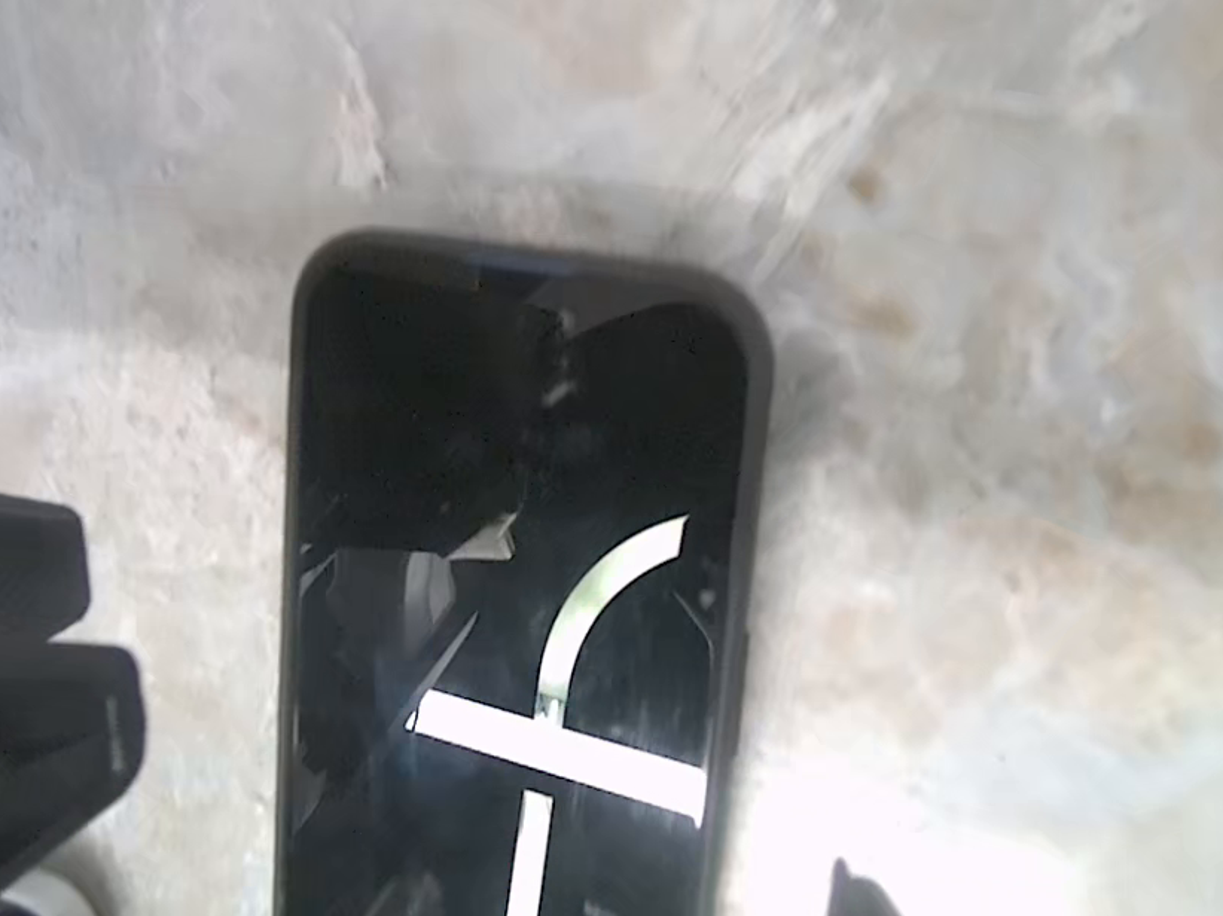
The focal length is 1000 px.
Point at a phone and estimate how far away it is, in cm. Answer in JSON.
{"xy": [522, 396], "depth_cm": 15.3}
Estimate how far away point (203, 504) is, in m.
0.177
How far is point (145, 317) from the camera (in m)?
0.176
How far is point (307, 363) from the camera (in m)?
0.164
